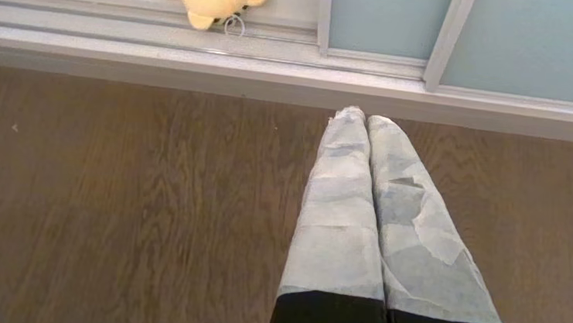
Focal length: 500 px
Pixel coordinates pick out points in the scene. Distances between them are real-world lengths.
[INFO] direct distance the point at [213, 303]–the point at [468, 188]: 442 mm
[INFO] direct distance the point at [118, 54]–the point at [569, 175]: 774 mm
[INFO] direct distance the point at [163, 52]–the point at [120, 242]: 305 mm
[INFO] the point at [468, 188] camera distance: 796 mm
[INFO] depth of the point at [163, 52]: 810 mm
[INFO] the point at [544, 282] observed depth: 735 mm
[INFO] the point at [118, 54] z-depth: 814 mm
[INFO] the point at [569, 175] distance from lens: 804 mm
